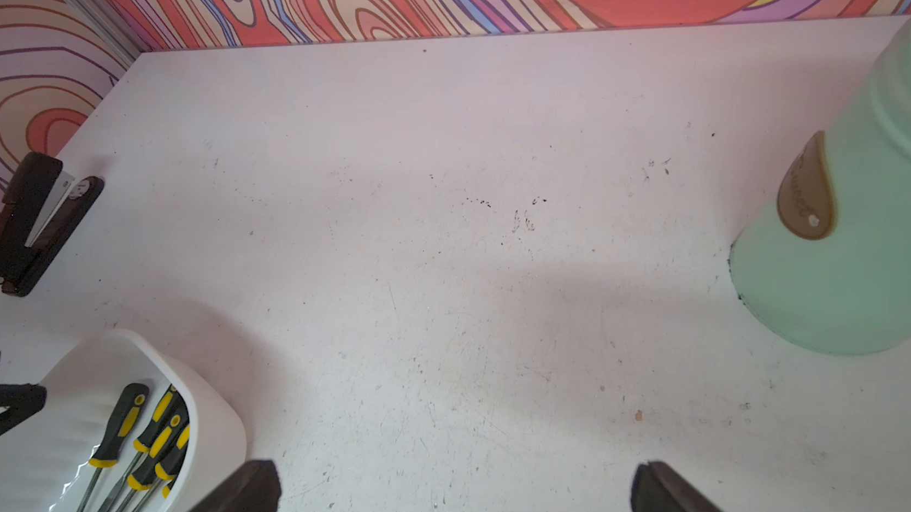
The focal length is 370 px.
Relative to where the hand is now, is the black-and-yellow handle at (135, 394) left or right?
Left, judging by the image.
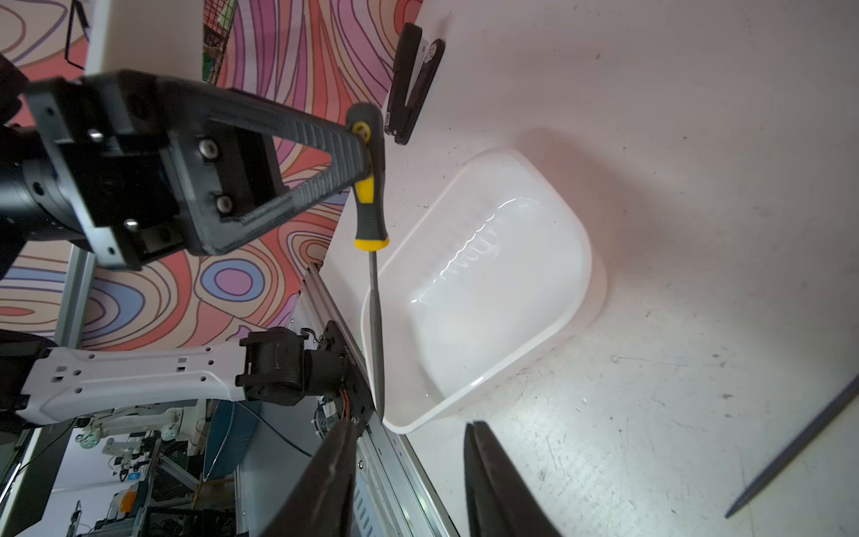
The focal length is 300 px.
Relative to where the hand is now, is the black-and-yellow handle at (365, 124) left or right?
Left, judging by the image.
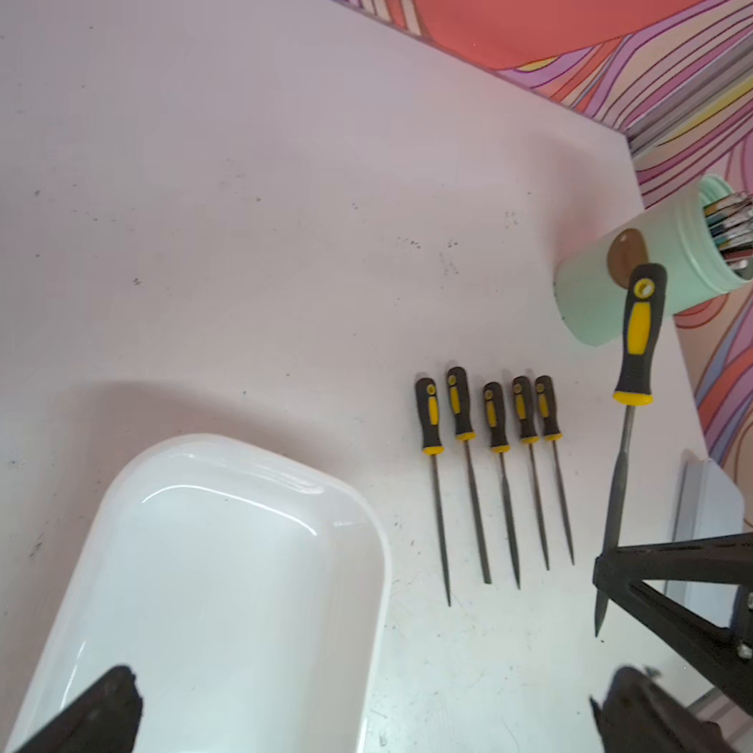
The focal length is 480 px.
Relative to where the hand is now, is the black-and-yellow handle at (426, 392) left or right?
Right, judging by the image.
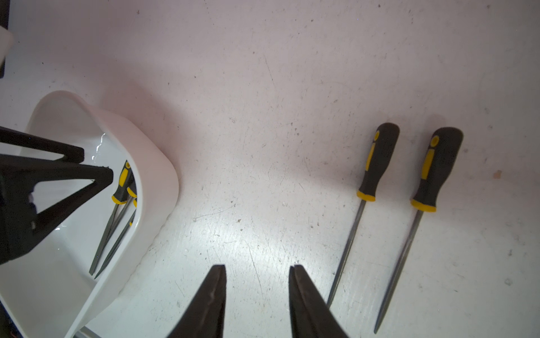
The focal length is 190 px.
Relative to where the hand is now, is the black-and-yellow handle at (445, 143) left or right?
Right, judging by the image.
